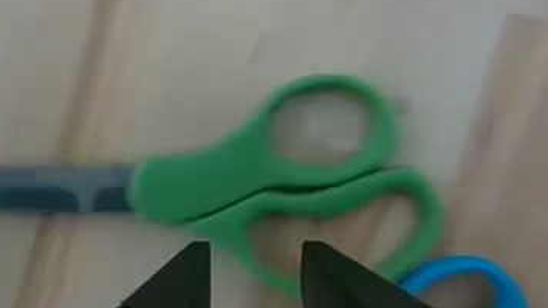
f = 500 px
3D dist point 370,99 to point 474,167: 3.5 cm
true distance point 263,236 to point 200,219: 1.9 cm
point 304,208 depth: 13.0 cm
